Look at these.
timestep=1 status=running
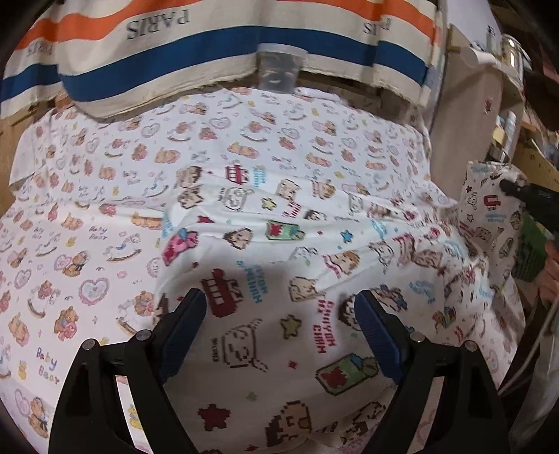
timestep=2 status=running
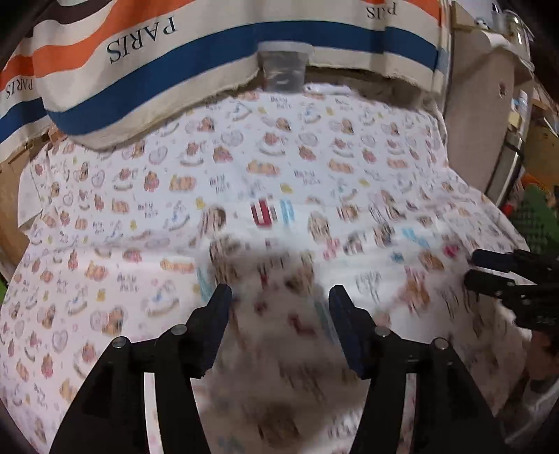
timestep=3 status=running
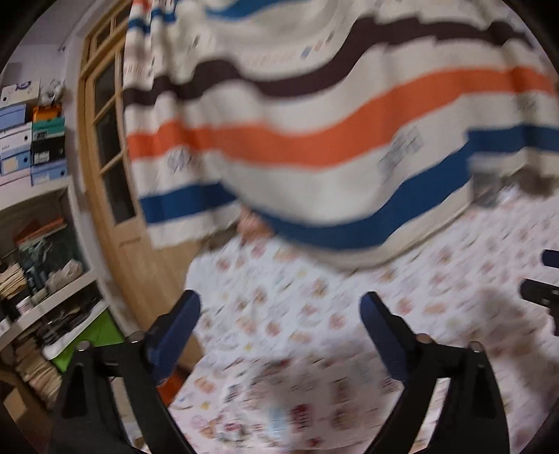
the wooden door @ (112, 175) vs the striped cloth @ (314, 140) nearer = the striped cloth
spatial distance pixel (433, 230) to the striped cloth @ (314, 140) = 249 mm
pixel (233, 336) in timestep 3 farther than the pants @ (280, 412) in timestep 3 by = 218 mm
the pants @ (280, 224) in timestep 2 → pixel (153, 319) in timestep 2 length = 159 mm
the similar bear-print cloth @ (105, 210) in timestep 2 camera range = 288 mm
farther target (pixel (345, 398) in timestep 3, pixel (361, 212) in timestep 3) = pixel (361, 212) in timestep 3
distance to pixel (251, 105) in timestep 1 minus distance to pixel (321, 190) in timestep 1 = 106 mm
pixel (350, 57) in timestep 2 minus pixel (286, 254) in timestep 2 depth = 137 mm
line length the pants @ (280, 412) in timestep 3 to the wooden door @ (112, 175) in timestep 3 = 1004 mm
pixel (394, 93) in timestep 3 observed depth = 221 mm
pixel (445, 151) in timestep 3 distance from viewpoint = 252 mm
